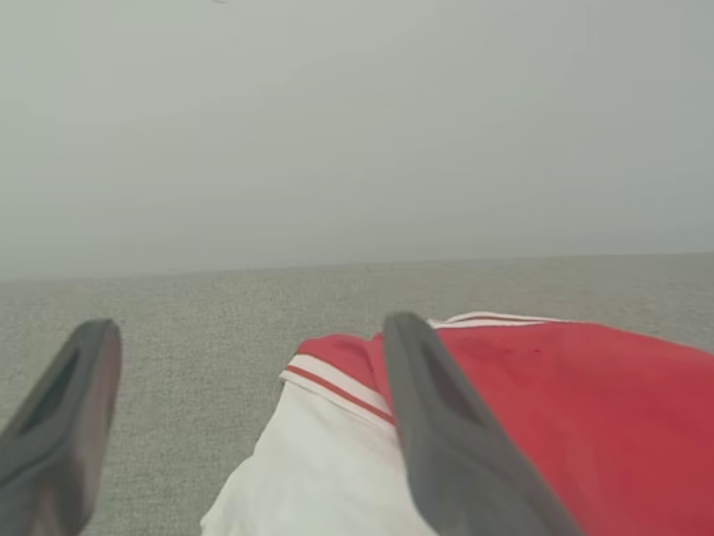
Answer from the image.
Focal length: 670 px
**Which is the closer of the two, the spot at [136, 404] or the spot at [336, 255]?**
the spot at [136, 404]

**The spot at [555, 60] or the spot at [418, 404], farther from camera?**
the spot at [555, 60]

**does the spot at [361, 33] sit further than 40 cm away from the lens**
yes

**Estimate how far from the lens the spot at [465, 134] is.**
about 61.4 cm

